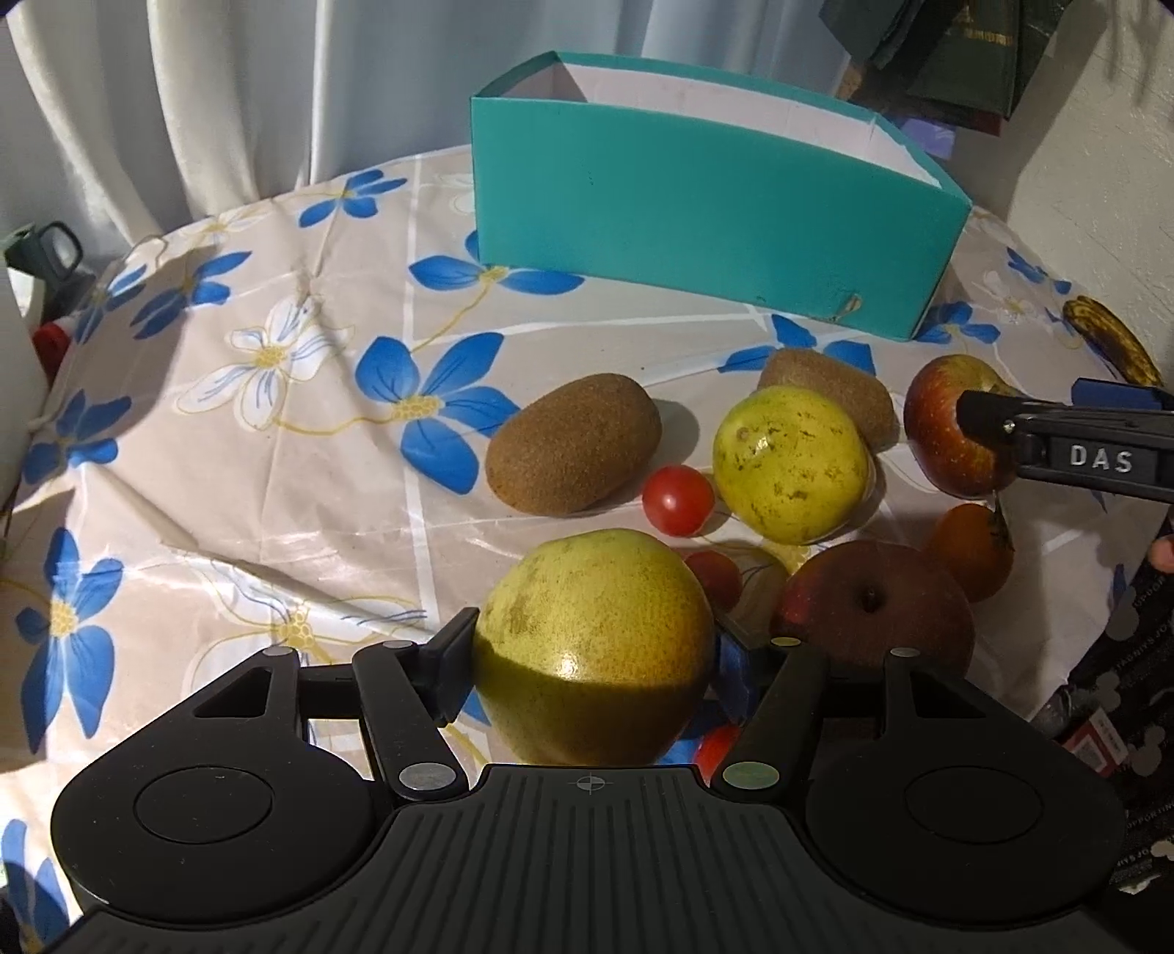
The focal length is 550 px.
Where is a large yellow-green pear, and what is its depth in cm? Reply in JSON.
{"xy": [593, 646], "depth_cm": 10.8}
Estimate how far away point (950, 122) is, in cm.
37.9
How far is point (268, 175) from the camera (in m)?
0.380
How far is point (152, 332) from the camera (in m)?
0.277
